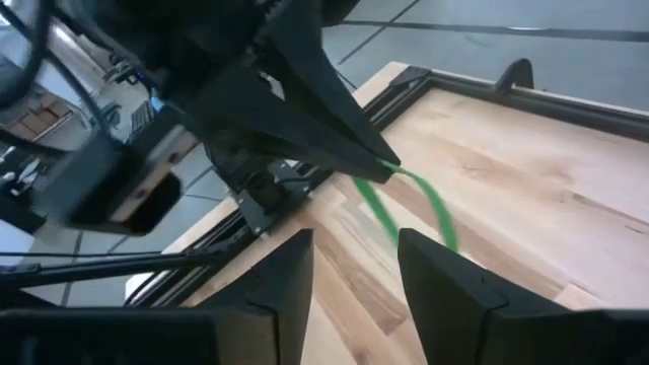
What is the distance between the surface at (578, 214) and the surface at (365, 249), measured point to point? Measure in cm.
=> 24.7
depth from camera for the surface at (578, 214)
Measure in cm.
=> 34.9
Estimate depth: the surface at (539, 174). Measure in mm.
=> 401
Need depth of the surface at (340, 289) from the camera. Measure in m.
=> 0.431
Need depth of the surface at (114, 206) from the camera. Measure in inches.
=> 5.2
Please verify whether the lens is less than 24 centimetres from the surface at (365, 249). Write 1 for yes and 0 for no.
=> 0
